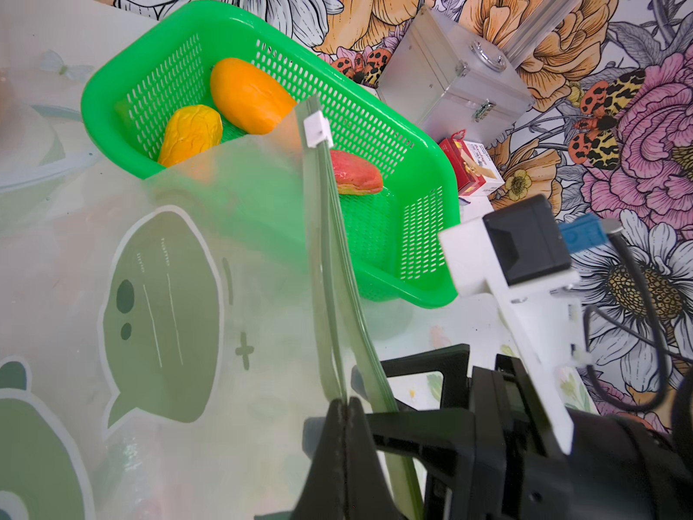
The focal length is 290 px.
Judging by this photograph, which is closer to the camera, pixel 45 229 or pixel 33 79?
pixel 45 229

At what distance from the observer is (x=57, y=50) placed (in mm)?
319

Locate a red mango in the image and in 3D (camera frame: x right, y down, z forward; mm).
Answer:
(357, 173), at (16, -112, 400)

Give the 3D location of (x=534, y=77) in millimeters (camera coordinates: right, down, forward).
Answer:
(414, -376, 628)

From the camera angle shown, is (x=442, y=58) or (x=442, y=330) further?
(x=442, y=58)

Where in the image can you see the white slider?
(317, 130)

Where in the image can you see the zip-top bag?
[166,315]

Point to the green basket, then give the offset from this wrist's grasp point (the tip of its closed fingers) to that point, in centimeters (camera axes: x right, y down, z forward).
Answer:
[414,300], offset (6.6, -1.1, 19.2)

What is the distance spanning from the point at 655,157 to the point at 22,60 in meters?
0.881

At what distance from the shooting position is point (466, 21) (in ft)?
1.832

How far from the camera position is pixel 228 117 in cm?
36.3

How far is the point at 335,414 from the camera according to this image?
0.086m

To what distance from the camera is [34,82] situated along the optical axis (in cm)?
29.4

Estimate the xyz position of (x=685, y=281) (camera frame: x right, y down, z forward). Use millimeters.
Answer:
(552, 32, 470)

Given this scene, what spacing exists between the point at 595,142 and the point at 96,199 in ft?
2.560

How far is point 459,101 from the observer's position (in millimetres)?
516

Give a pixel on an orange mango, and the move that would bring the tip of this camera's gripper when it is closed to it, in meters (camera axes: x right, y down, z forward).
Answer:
(252,96), offset (-0.113, -0.231, 0.248)

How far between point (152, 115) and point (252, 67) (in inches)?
5.22

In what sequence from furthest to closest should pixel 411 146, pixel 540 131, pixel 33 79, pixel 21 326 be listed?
pixel 540 131 > pixel 411 146 > pixel 33 79 > pixel 21 326

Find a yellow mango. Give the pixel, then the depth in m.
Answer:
[192, 135], 0.297 m

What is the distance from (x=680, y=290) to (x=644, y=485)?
0.568 meters

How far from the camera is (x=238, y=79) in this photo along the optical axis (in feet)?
1.115

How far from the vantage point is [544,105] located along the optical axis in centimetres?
61.4
